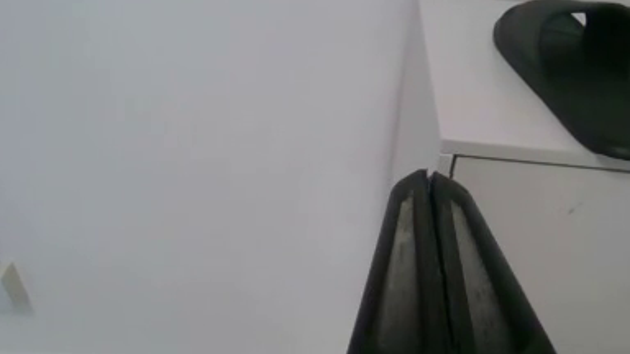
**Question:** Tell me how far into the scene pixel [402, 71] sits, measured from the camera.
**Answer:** Approx. 470 mm.

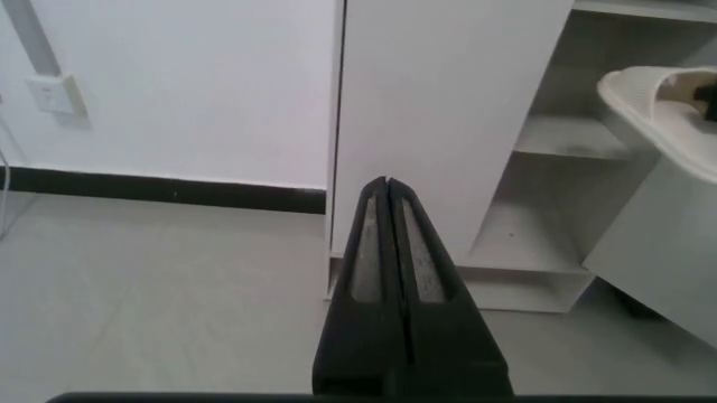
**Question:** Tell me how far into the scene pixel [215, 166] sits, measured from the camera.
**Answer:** Approx. 656 mm.

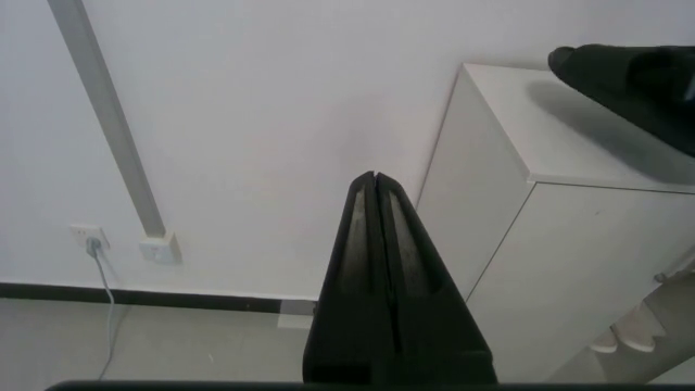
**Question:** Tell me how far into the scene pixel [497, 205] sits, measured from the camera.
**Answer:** Approx. 317 mm.

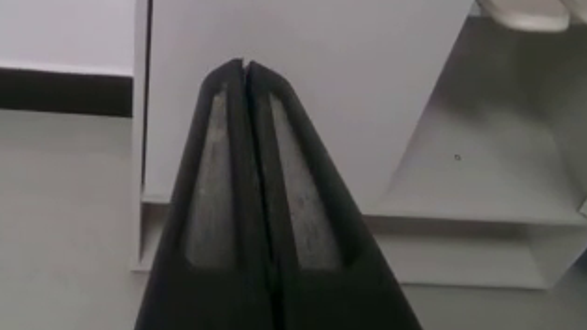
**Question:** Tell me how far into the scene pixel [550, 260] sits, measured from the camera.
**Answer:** Approx. 630 mm.

